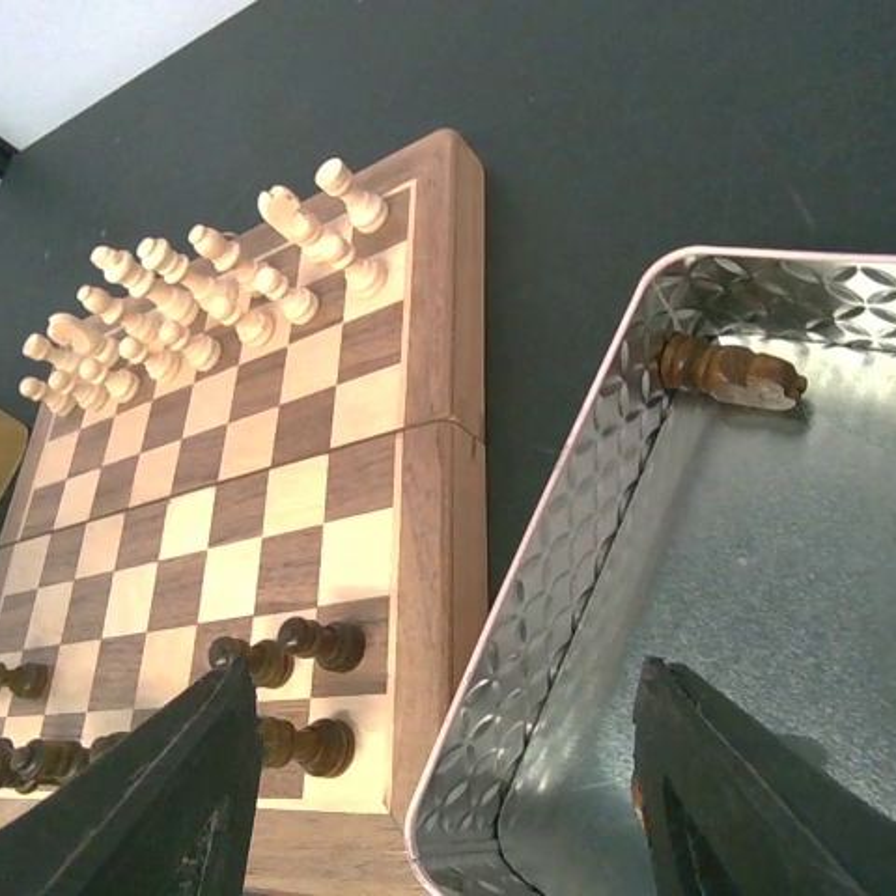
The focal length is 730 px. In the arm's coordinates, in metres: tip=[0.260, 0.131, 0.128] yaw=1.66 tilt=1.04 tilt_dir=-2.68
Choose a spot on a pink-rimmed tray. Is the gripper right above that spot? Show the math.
Pink-rimmed tray: at (583, 542)
Spot straight below the gripper: (696, 767)
Gap right in the image ≈ -0.018 m
Gap up in the image ≈ 0.059 m
Image right, in the arm's axes = (cos(yaw), sin(yaw)) = (cos(1.66), sin(1.66)) = (-0.089, 0.996)
Image up, in the arm's axes = (-sin(yaw), cos(yaw)) = (-0.996, -0.089)
Move = gap right × image right + gap up × image up = -0.018 × (-0.089, 0.996) + 0.059 × (-0.996, -0.089) = (-0.057, -0.023) m
New position = tip + move = (0.260, 0.131) + (-0.057, -0.023) = (0.203, 0.108) m
Distance to move = √((-0.057)² + (-0.023)²) = 0.061 m
Lined up (within 0.02 m)? 0.061 ≥ 0.02, so no
